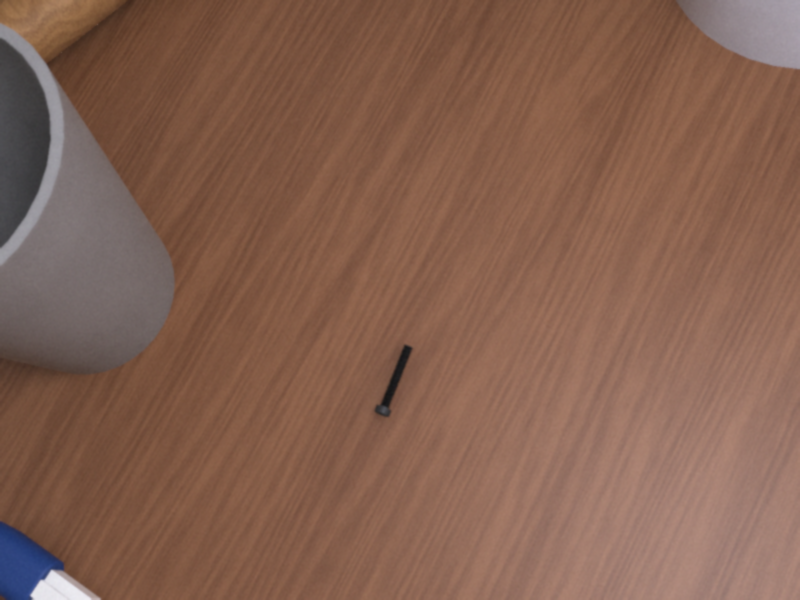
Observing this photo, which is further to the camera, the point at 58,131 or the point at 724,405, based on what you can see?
the point at 724,405

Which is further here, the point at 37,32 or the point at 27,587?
the point at 37,32

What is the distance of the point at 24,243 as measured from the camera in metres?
0.213

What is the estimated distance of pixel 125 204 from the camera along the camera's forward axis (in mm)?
264

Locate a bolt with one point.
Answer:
(394, 382)

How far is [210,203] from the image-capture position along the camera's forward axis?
1.048 ft

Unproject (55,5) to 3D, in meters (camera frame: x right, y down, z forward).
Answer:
(-0.111, -0.095, 0.323)

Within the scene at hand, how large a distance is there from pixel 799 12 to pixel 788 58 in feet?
0.079

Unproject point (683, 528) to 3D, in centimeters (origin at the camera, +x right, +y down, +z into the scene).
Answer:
(7.7, 6.2, 27.0)

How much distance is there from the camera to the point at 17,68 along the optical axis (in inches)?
9.50

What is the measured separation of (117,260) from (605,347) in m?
0.137

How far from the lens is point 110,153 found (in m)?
0.330

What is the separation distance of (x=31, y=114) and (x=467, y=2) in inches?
5.65

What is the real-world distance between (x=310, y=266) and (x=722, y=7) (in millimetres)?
145

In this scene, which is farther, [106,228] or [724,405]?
[724,405]

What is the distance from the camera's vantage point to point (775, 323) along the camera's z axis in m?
0.283

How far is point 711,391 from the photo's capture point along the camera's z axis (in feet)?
0.917

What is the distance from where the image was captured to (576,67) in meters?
0.315
